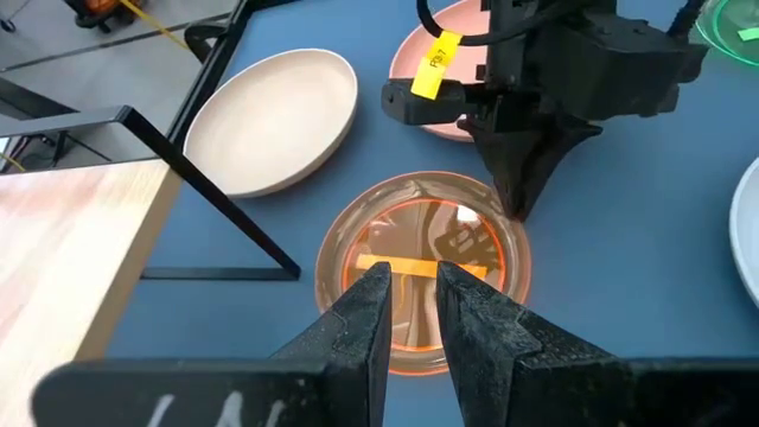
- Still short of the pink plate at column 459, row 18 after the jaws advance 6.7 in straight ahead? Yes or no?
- Yes.
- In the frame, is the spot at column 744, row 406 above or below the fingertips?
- Below.
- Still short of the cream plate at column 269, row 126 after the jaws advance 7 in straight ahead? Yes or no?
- Yes.
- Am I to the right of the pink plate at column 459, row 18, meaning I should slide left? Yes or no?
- No.
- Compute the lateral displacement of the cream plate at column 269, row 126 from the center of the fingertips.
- 135 mm to the left.
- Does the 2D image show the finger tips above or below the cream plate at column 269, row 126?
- Below.
